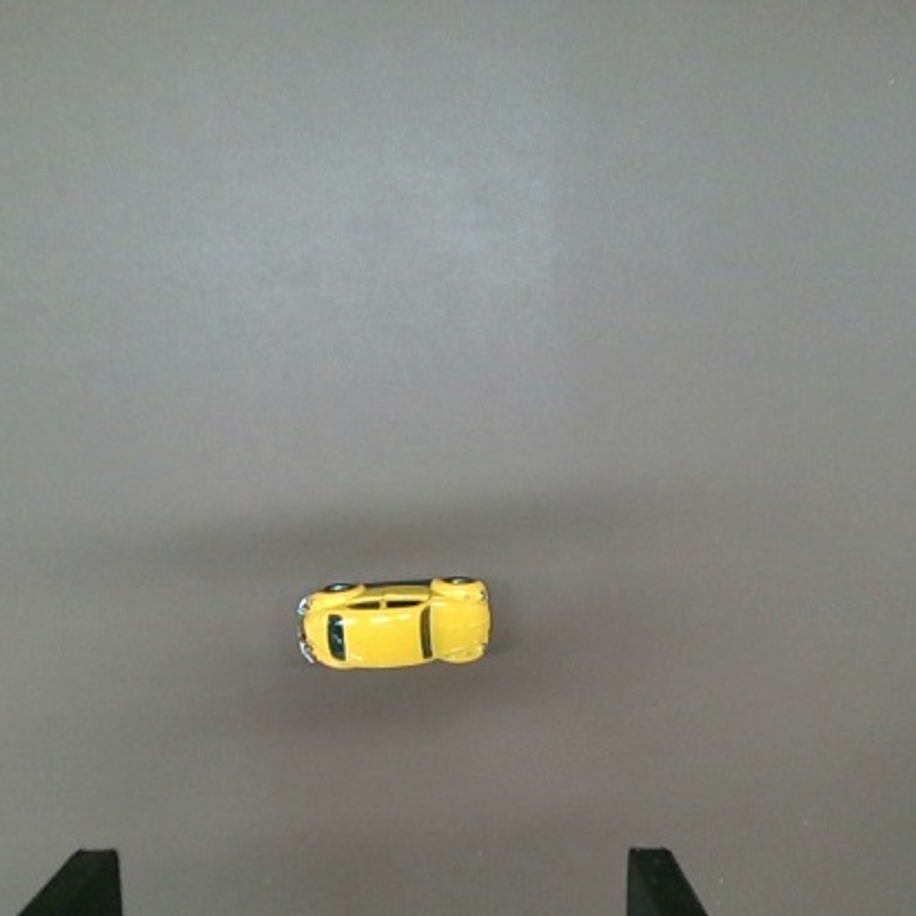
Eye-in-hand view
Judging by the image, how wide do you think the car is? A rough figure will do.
2 inches.
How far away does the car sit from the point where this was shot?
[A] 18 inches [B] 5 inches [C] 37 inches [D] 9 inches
[A]
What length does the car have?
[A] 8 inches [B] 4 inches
[B]
